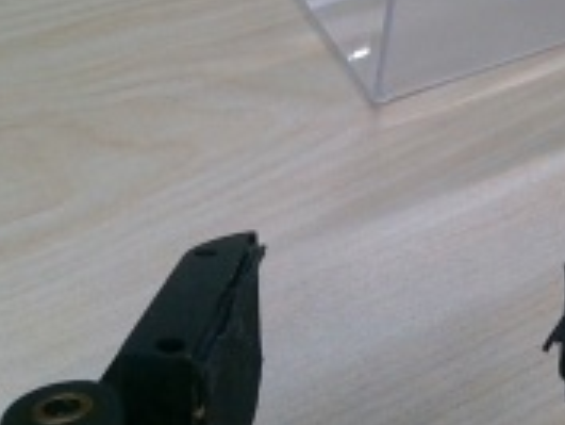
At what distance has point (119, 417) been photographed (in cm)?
6.7

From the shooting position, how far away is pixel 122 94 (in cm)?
19.4

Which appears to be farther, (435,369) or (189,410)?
(435,369)

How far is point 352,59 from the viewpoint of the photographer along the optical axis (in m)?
0.200

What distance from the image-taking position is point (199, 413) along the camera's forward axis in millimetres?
71

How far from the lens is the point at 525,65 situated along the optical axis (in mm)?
198

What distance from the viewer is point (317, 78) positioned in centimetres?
19.7

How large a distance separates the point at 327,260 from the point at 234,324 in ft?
0.258

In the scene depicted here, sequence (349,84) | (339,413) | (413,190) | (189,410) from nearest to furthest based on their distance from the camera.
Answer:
(189,410)
(339,413)
(413,190)
(349,84)

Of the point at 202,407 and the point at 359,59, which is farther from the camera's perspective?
the point at 359,59

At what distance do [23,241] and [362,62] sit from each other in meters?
0.101

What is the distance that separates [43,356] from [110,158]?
0.178ft

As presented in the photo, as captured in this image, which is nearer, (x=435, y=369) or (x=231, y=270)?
(x=231, y=270)

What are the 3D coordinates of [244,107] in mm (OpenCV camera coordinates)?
(-10, -28, 191)

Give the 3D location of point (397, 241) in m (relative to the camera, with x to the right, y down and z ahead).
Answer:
(0.028, 0.007, 0.164)

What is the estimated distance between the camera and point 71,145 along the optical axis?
0.184 meters

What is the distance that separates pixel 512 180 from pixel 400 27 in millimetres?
48

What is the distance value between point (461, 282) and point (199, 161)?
0.072m

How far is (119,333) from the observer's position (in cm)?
15.2

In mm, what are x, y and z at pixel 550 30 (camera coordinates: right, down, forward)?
(75, -51, 191)

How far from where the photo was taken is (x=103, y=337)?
0.497 ft

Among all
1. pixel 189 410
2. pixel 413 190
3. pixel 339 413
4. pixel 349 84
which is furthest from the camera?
pixel 349 84

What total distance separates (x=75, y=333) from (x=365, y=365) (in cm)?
6.3
